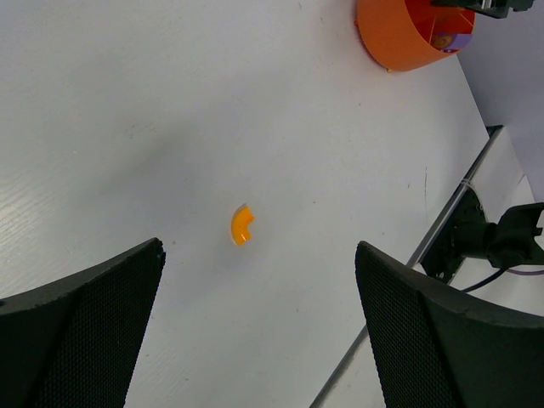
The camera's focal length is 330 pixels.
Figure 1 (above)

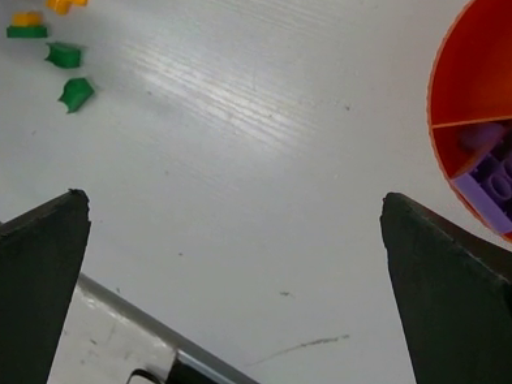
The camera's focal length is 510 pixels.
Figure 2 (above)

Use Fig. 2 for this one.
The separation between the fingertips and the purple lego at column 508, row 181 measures 15.3 cm.
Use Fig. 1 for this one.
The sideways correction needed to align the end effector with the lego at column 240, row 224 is 2.9 cm left.
